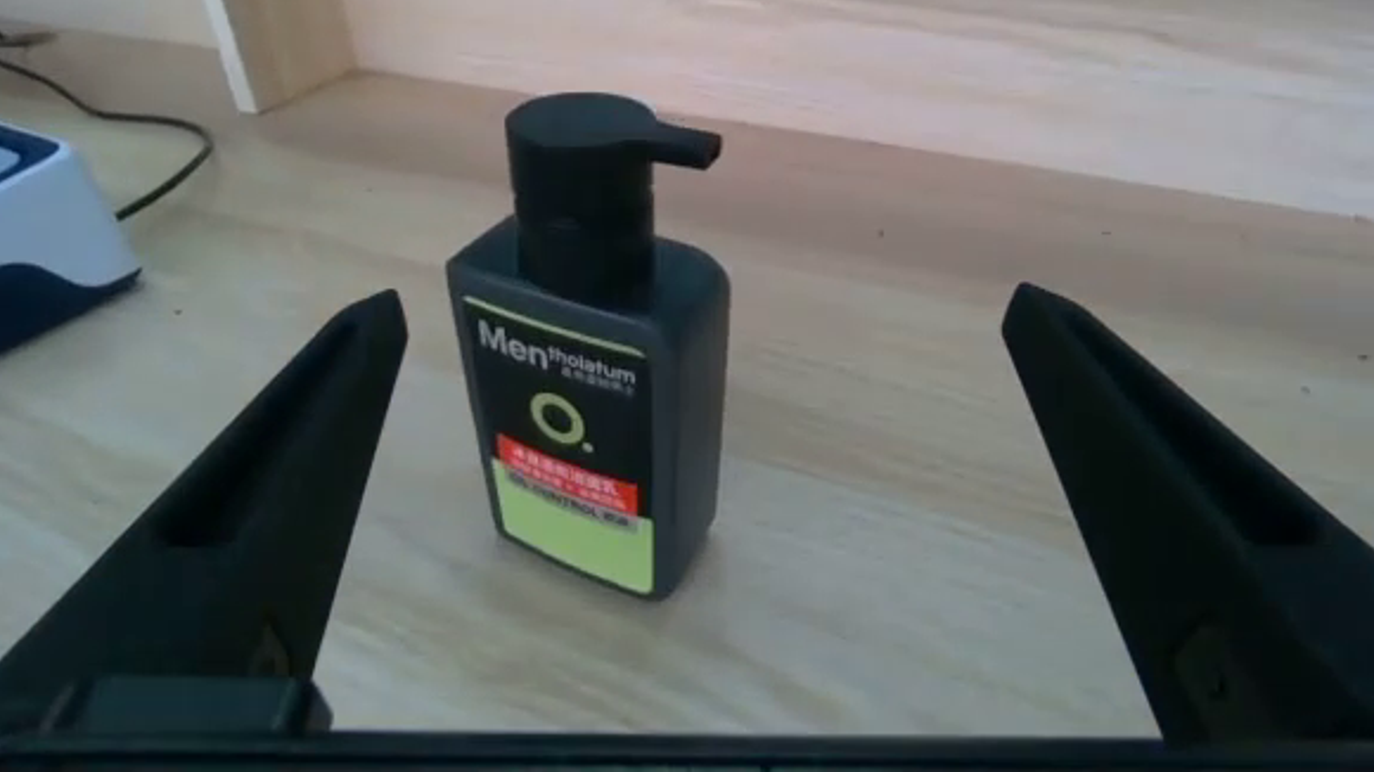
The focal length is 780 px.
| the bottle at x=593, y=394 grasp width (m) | 0.07 |
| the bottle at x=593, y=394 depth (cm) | 19 |
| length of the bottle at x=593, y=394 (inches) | 5 |
